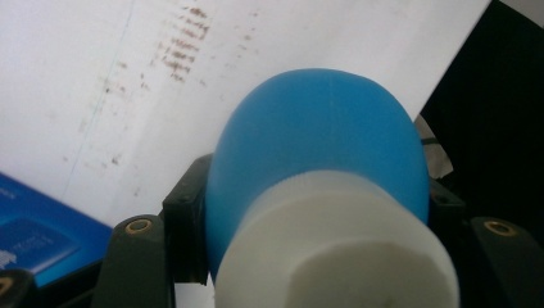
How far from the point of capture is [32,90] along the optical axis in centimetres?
30.0

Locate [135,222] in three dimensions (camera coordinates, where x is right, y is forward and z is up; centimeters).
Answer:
(-4.2, 8.5, -2.1)

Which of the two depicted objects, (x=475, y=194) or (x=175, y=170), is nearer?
(x=175, y=170)

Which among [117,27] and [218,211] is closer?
[218,211]

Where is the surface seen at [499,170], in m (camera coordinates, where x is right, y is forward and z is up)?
(0.328, 0.395, -0.023)

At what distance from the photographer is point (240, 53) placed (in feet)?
0.933

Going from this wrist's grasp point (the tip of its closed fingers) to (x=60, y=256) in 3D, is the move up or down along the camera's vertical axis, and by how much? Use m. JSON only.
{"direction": "down", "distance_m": 0.088}

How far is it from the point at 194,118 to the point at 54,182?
0.183 m

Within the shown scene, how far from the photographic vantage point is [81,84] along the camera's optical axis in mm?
297

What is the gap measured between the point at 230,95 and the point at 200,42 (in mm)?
61

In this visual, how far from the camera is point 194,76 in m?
0.290

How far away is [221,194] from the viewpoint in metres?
0.087

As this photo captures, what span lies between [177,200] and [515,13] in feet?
1.611

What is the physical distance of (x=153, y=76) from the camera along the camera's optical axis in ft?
0.957

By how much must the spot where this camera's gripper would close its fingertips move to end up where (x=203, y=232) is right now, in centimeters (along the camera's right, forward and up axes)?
(-3.3, -2.1, -1.9)

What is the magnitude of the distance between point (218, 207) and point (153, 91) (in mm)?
249

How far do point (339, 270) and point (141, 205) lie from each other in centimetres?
31.3

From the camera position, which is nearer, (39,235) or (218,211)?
(218,211)

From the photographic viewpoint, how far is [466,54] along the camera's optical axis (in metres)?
0.377

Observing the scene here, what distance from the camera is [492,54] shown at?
37.1 centimetres

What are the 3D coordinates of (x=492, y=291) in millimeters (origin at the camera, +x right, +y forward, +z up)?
(51, 64, -32)

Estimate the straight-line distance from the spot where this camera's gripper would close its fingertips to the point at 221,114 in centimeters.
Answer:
20.2

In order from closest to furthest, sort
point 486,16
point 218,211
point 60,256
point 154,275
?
point 154,275 → point 218,211 → point 60,256 → point 486,16

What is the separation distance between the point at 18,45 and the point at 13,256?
0.704 feet

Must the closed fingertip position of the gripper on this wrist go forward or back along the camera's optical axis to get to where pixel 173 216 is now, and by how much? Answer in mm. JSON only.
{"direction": "back", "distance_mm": 26}

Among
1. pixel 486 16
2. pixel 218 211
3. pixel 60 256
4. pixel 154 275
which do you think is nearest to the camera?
pixel 154 275

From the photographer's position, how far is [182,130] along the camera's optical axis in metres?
0.301
